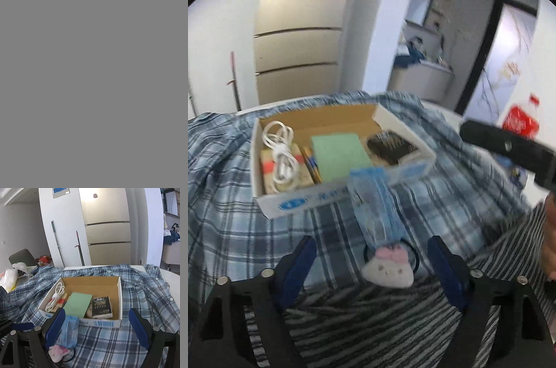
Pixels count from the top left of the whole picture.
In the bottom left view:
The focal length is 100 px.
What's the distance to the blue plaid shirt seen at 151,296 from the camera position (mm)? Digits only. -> 257
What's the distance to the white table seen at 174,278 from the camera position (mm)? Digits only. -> 348
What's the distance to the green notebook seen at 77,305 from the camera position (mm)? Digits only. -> 270
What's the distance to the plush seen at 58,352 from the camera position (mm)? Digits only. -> 157
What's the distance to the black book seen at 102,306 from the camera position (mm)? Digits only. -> 235
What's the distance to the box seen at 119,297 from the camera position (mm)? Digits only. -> 273
